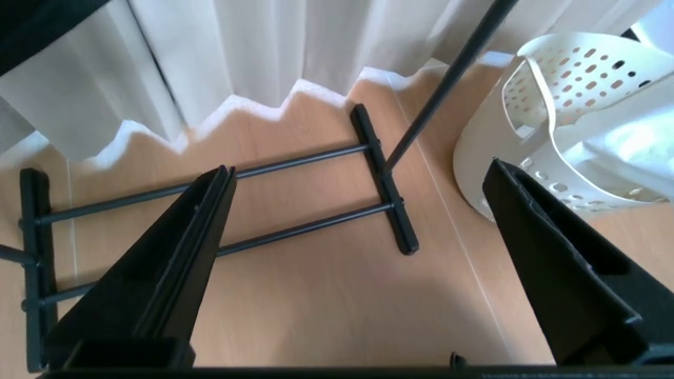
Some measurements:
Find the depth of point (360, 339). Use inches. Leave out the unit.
28.7

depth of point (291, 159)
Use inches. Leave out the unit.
33.2

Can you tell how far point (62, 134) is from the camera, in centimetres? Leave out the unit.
68.3

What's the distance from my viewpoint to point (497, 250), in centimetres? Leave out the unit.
84.6

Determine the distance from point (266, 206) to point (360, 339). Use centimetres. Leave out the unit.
36.0

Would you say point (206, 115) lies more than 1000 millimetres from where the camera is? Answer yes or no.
no

